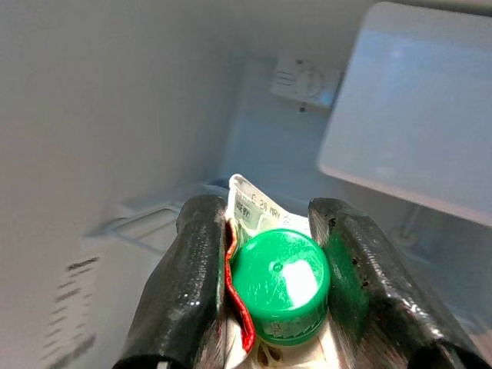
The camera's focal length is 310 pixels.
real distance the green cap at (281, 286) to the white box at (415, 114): 5.7 inches
